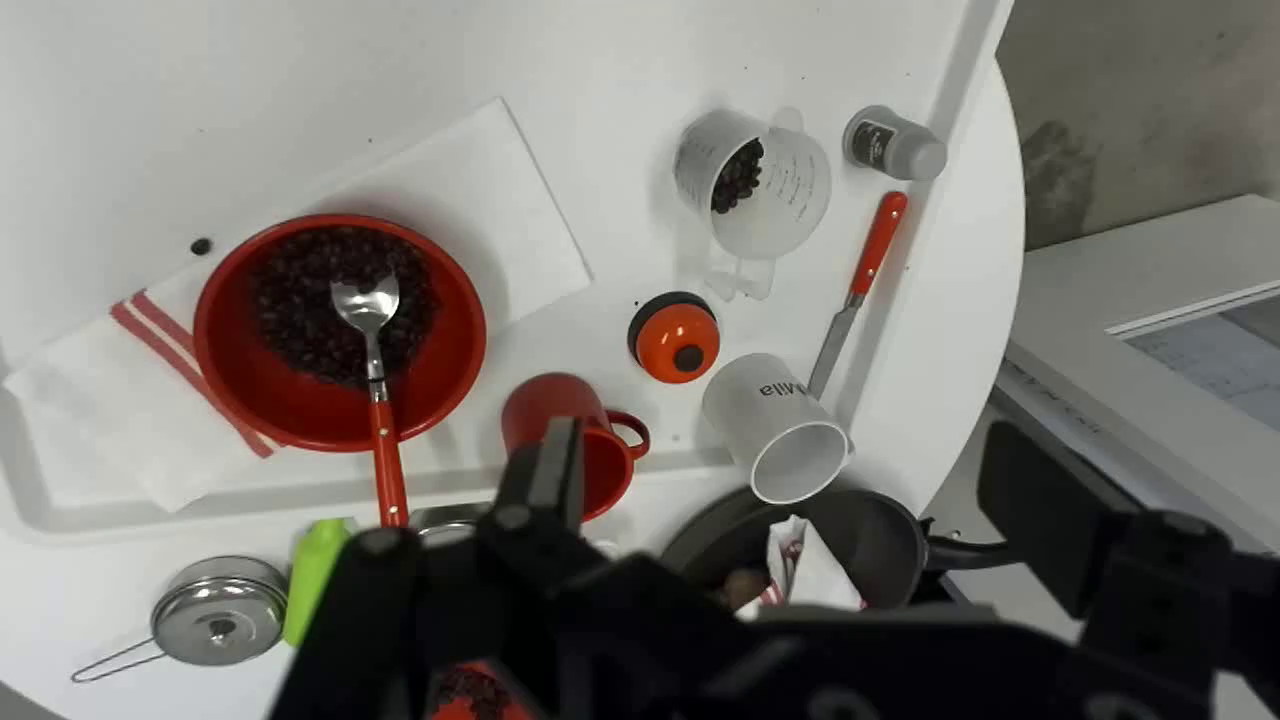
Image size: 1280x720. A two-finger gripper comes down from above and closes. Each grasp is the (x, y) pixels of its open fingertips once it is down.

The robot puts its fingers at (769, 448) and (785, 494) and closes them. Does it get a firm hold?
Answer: Yes

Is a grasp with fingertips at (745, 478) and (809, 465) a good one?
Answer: No

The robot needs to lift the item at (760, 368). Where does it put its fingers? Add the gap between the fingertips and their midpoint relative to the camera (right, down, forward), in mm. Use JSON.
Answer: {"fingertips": [[737, 474], [828, 407]], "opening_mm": 90, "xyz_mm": [112, 63, 588]}

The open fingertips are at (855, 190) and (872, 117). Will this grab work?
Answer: No

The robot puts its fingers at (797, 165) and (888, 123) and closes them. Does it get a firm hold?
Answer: No

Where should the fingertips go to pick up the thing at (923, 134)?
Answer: [[880, 187], [924, 109]]

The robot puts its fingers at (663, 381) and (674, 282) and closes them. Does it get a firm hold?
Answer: Yes

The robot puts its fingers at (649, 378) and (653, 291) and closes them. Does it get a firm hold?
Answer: Yes

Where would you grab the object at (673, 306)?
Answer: [[625, 365], [717, 301]]

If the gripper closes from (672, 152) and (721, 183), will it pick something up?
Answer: Yes

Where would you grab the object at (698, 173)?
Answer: [[682, 229], [741, 100]]

